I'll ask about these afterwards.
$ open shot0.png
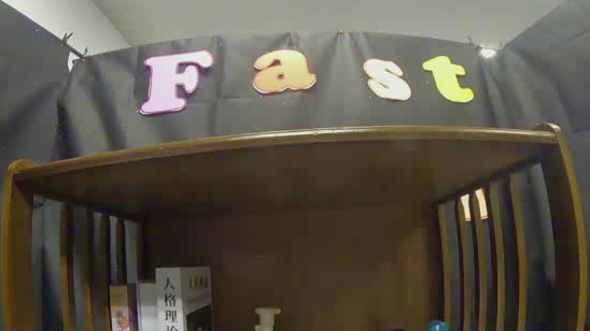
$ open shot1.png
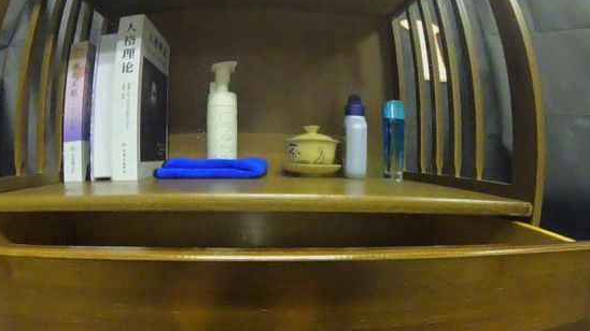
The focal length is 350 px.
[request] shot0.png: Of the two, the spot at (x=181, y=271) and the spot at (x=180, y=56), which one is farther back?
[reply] spot at (x=180, y=56)
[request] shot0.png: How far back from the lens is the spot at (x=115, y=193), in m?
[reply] 0.375
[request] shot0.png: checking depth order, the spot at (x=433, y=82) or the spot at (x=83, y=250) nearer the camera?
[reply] spot at (x=83, y=250)
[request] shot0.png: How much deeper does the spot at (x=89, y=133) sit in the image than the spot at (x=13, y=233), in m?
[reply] 0.863
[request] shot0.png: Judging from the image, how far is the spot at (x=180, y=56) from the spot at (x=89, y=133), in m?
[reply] 0.515
